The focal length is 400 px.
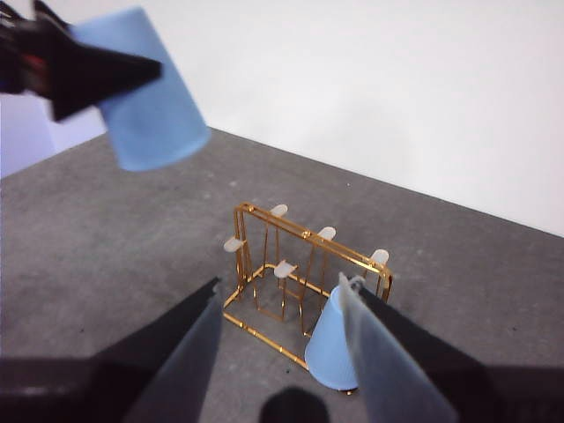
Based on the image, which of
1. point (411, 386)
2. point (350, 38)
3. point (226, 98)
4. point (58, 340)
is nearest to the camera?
point (411, 386)

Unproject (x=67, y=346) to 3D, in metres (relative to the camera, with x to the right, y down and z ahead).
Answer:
(-0.302, 0.187, 0.544)

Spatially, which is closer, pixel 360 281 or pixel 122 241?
pixel 360 281

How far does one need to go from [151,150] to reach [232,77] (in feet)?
2.406

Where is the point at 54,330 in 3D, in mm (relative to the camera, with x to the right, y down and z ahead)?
(-331, 170, 562)

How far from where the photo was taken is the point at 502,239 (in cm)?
75.6

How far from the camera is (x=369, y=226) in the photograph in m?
0.772

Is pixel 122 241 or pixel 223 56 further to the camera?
pixel 223 56

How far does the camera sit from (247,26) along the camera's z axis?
88.2cm

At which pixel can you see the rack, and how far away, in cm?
(308, 236), 49.3 cm

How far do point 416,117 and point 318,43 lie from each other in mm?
251

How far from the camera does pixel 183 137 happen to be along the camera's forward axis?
30.5 centimetres

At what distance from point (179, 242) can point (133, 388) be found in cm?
67.6

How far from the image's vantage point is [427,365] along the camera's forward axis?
8.0cm

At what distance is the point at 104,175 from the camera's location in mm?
873

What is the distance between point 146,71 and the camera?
28.2 centimetres

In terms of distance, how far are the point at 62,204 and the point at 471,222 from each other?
2.663ft

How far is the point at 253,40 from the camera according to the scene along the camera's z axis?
2.928 feet
